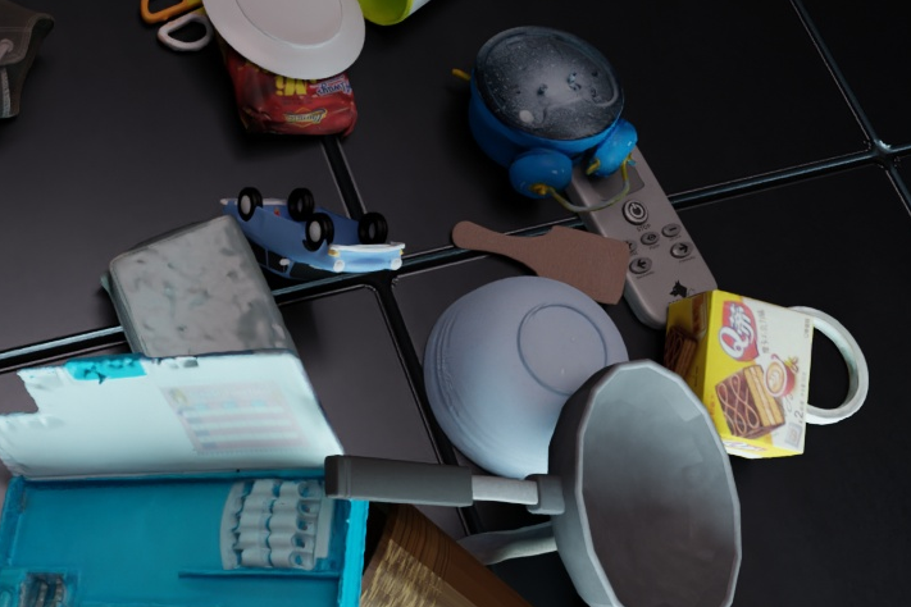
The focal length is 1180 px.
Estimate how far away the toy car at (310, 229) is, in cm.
78.4
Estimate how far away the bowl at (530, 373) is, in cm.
81.8
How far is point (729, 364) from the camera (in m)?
0.823
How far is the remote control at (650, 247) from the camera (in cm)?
92.1
